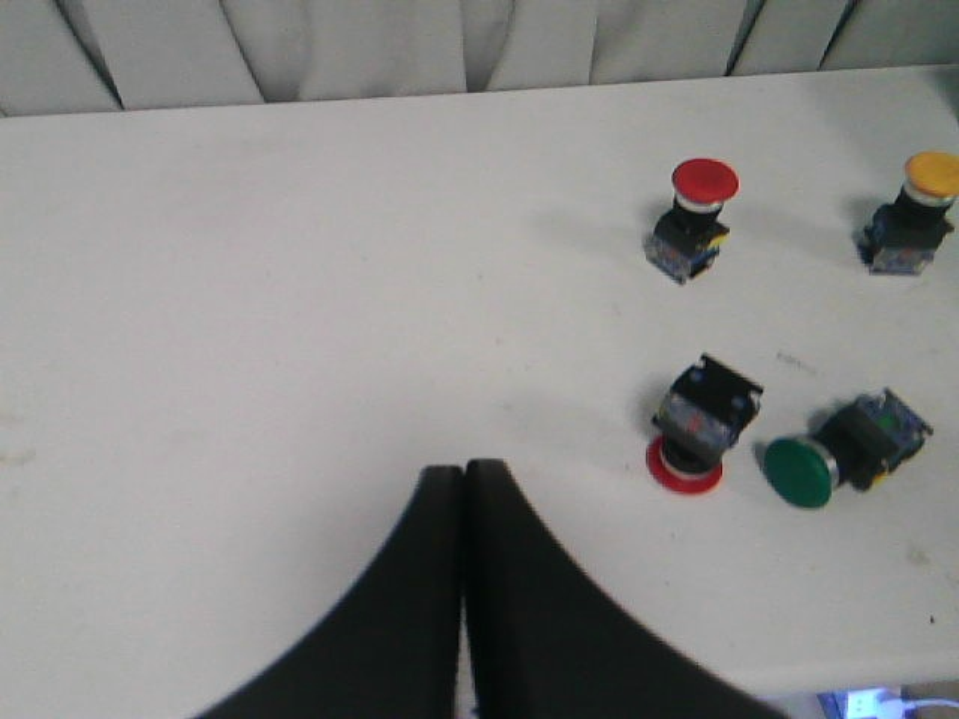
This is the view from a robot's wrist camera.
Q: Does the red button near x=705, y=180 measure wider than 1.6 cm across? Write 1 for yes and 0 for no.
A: 1
